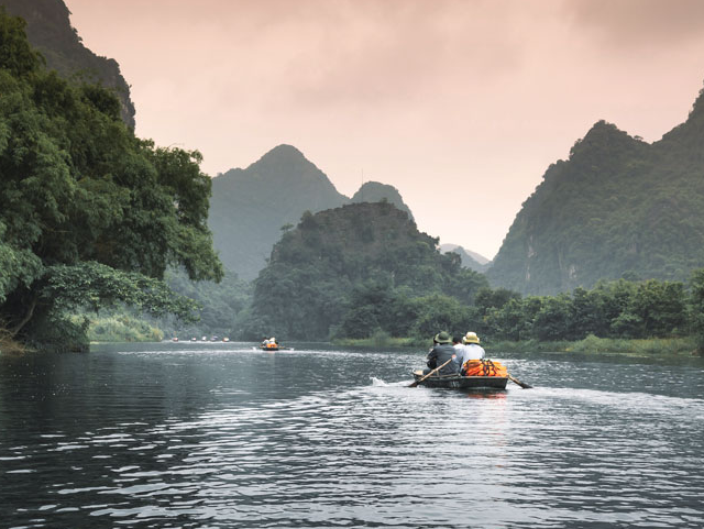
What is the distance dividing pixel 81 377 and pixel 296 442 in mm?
17530

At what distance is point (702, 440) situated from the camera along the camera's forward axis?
14922mm

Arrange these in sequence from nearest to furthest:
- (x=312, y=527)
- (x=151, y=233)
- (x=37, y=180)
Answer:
(x=312, y=527) < (x=37, y=180) < (x=151, y=233)

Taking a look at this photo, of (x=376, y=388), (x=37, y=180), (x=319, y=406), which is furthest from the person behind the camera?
(x=37, y=180)

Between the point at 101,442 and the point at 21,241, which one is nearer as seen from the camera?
the point at 101,442

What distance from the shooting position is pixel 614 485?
34.2ft

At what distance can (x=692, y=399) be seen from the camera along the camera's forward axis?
74.9 feet

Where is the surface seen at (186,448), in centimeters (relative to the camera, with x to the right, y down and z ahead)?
(-264, 293, 1277)

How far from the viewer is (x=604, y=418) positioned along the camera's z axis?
18.6 meters

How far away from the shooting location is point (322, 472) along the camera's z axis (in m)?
11.0

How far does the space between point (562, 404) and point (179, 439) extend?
11.9m

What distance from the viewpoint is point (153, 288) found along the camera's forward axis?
1708 inches

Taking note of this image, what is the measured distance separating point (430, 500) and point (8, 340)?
40.1 m

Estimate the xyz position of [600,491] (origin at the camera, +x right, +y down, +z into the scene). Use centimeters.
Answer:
(301, 276, 1007)

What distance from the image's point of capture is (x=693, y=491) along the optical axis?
1019cm

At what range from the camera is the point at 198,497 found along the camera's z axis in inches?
358

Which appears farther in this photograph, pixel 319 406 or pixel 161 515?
pixel 319 406

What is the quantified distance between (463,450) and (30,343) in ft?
141

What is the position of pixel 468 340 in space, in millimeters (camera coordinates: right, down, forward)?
(3696, 2426, 26123)

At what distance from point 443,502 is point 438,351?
1852 centimetres

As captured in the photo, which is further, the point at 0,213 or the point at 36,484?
the point at 0,213

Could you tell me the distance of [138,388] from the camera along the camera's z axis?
24.7 metres

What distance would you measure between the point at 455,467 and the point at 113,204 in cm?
3402
